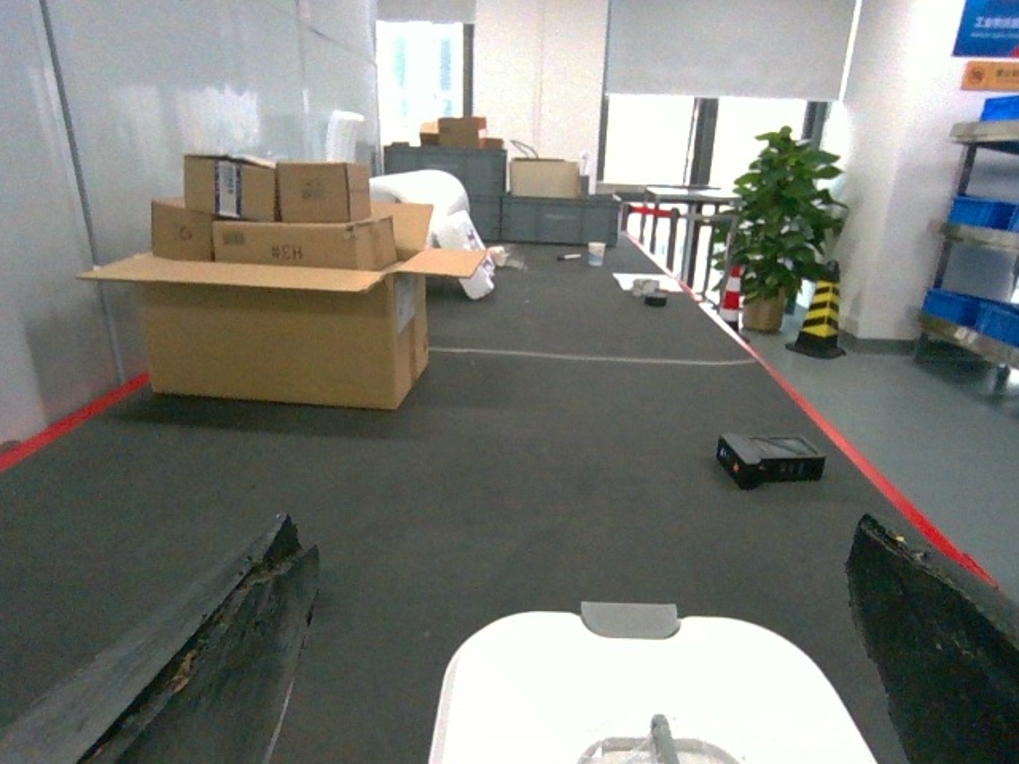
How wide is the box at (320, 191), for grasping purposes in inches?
about 4 in
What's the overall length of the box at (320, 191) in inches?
about 6 in
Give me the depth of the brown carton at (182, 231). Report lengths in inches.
about 43 in
